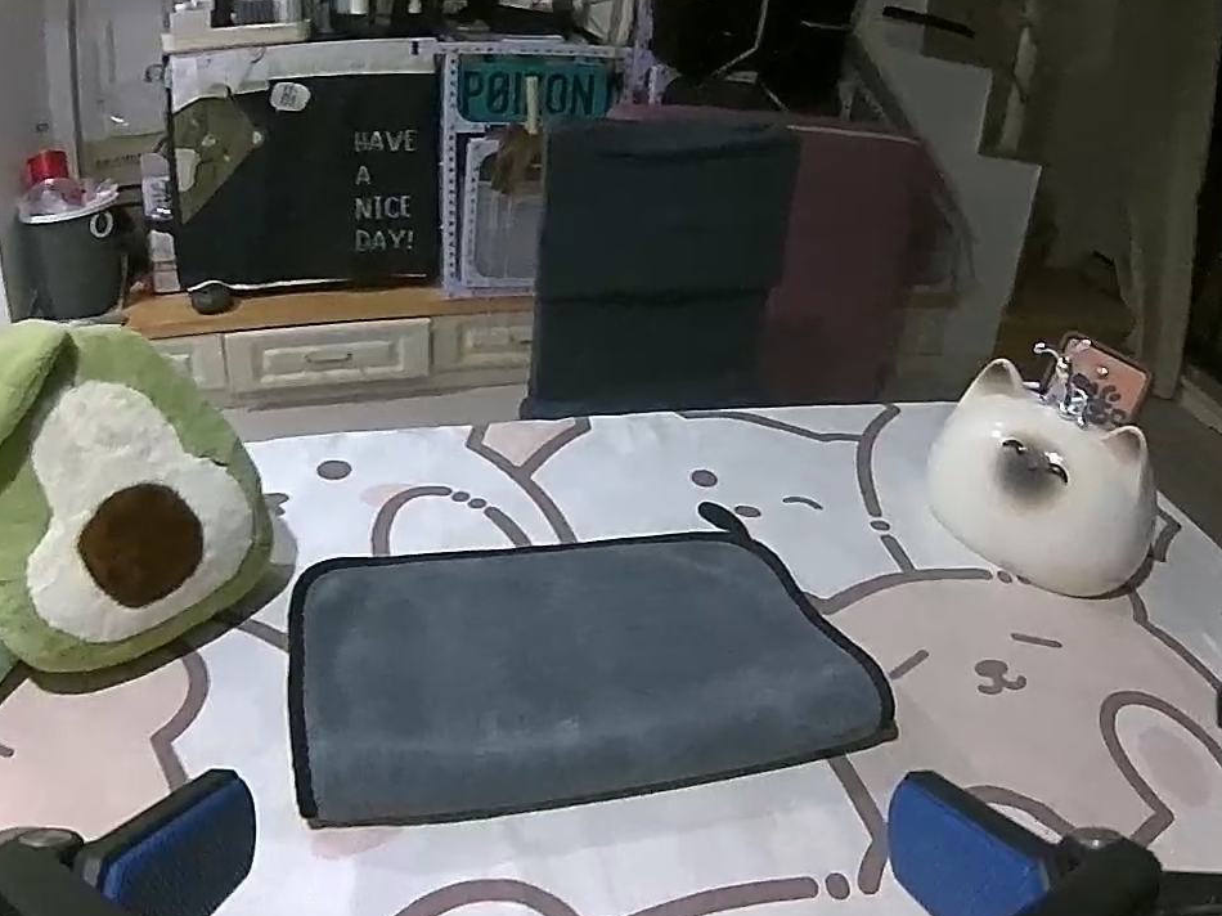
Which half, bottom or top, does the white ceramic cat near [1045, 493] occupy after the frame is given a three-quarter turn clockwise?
top
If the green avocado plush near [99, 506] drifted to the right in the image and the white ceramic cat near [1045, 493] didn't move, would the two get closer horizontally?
yes
